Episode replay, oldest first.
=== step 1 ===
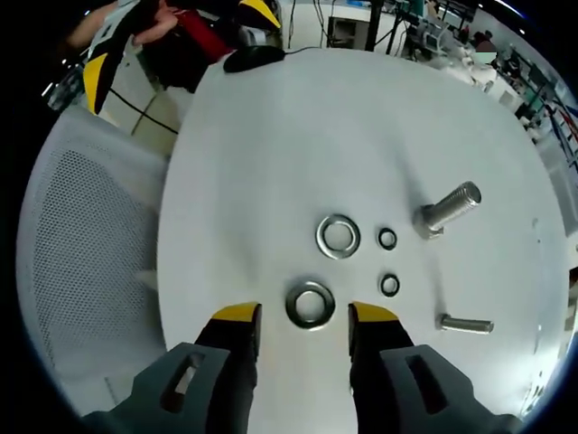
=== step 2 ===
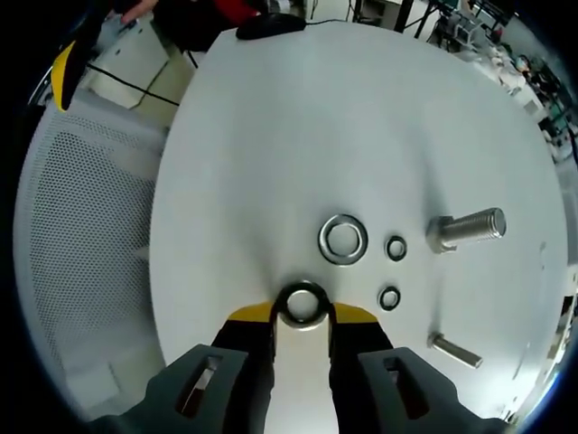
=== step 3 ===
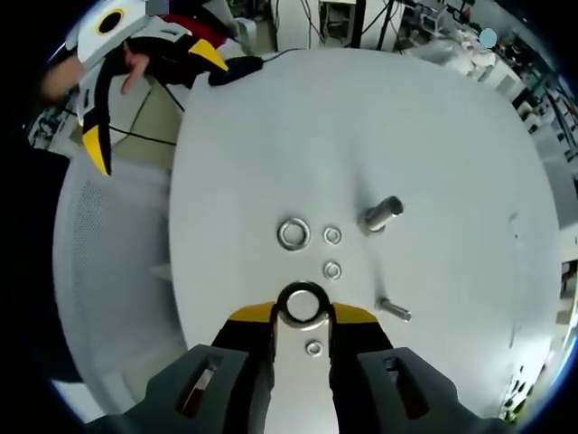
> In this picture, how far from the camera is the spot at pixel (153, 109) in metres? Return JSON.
{"value_m": 0.715}
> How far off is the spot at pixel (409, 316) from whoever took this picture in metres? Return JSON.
{"value_m": 0.126}
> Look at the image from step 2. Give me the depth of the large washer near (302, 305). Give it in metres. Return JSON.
{"value_m": 0.121}
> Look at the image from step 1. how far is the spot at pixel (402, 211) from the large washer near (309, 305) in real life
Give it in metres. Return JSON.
{"value_m": 0.112}
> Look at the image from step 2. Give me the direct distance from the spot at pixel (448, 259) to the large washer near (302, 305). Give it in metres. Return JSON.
{"value_m": 0.126}
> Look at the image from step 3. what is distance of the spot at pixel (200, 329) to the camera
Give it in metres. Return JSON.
{"value_m": 0.190}
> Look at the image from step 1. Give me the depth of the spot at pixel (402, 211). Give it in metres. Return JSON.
{"value_m": 0.152}
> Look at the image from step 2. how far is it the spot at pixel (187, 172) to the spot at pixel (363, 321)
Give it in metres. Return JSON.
{"value_m": 0.169}
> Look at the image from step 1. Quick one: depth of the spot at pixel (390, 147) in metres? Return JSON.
{"value_m": 0.175}
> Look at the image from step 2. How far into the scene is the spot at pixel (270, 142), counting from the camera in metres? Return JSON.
{"value_m": 0.144}
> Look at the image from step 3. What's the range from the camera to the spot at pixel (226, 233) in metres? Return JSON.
{"value_m": 0.214}
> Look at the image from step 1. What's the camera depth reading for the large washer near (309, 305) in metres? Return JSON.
{"value_m": 0.130}
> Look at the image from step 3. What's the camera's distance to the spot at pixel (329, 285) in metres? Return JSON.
{"value_m": 0.195}
